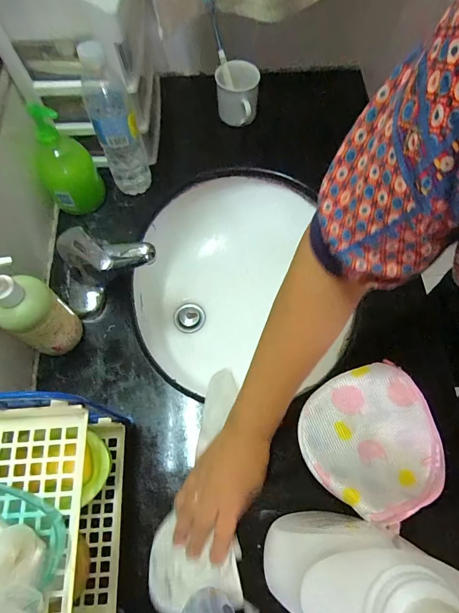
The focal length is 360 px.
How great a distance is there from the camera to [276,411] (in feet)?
1.327

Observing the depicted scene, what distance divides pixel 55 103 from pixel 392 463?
0.712m

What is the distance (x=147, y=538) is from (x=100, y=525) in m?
0.066

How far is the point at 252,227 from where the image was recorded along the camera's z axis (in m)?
0.738

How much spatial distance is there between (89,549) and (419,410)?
16.98 inches

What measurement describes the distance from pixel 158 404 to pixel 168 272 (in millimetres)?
318

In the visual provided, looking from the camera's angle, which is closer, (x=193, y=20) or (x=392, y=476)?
(x=392, y=476)

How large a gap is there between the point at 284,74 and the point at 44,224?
0.582 metres

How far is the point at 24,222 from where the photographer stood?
60.7cm

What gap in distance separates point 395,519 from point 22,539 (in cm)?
36.0

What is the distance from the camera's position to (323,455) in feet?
1.418

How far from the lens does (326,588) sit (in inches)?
8.68

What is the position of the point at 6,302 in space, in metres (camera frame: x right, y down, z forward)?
(-0.251, -0.003, 0.411)

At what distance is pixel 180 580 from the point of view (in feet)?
1.276

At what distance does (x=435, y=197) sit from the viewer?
25.0 cm

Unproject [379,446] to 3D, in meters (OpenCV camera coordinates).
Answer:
(0.192, 0.180, 0.440)

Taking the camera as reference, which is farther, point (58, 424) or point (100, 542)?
point (100, 542)

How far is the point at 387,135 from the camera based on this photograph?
0.260 metres

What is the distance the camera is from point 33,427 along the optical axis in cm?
33.2

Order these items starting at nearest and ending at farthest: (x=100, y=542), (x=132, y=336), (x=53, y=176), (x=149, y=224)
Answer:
(x=100, y=542) < (x=132, y=336) < (x=53, y=176) < (x=149, y=224)

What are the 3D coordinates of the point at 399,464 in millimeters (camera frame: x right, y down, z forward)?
(213, 199, 428)

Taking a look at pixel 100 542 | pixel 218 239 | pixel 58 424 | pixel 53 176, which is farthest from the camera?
pixel 218 239

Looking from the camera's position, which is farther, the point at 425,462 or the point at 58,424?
the point at 425,462
